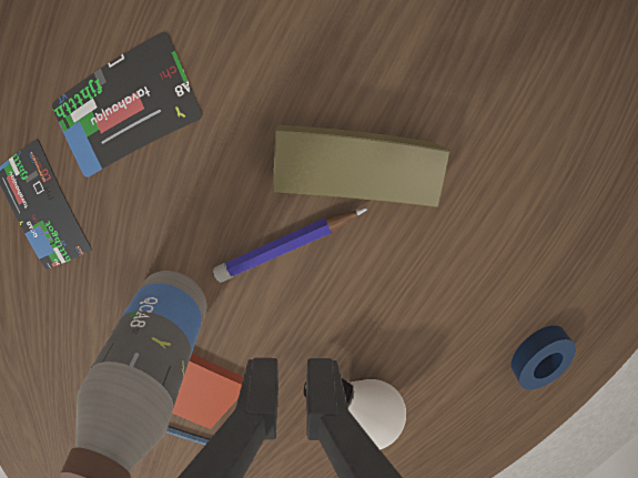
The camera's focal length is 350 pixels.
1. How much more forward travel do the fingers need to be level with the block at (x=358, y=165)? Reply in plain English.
Roughly 7.1cm.
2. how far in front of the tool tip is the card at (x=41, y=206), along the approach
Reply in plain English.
The card at (x=41, y=206): 9.6cm.
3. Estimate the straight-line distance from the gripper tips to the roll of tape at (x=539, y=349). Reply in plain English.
22.6cm away.
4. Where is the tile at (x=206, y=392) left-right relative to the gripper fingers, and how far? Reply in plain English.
About 6.9cm to the left, I think.
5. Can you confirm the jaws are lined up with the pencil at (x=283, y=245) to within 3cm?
yep
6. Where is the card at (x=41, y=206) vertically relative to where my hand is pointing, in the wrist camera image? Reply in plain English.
Roughly 3.6cm up.
